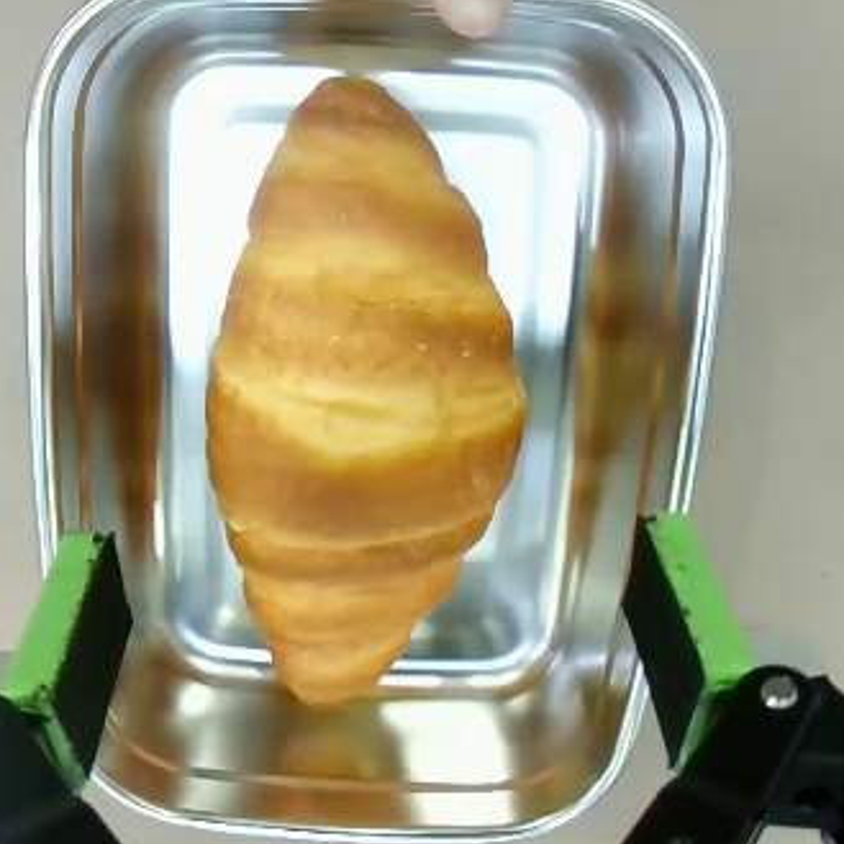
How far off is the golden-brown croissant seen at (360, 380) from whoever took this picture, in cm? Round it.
18 cm.
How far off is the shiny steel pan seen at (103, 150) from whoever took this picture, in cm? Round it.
18 cm.
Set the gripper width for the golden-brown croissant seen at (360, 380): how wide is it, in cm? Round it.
It's about 7 cm across.
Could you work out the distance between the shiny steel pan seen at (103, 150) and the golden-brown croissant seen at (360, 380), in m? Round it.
Estimated: 0.07 m.
